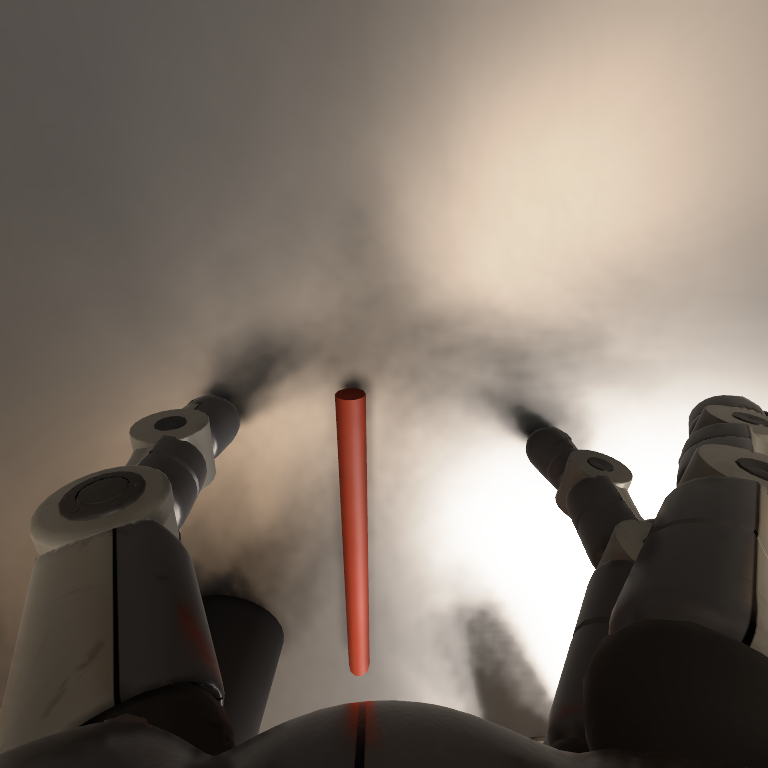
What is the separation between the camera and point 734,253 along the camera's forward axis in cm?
13.2

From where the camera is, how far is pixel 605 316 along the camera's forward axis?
142 mm

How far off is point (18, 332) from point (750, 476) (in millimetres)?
260

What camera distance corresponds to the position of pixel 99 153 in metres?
0.125

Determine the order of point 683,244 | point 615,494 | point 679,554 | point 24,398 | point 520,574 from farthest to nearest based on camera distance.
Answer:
point 520,574
point 24,398
point 683,244
point 615,494
point 679,554

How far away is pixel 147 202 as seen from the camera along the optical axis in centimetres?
13.1

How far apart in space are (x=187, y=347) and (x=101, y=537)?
9.7 centimetres

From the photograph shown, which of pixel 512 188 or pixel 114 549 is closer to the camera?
pixel 114 549

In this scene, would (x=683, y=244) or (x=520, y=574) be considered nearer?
(x=683, y=244)

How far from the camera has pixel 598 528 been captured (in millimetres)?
103

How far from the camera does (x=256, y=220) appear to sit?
0.132 metres

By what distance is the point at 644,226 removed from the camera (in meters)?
0.129

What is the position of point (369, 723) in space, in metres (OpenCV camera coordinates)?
(-0.001, 0.030, 0.030)

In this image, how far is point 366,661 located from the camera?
218 mm

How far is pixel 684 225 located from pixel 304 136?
0.148m

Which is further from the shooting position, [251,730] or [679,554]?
[251,730]

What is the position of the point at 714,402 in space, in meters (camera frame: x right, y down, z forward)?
(0.119, 0.007, 0.120)

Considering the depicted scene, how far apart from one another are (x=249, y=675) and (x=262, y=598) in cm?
3.8

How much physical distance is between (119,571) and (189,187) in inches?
5.13

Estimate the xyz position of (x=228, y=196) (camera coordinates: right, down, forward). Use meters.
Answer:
(-0.060, -0.072, 0.129)

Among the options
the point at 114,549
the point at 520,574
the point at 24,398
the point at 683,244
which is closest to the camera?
the point at 114,549

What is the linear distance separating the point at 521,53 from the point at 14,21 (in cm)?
16.9

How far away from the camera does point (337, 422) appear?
0.154 m
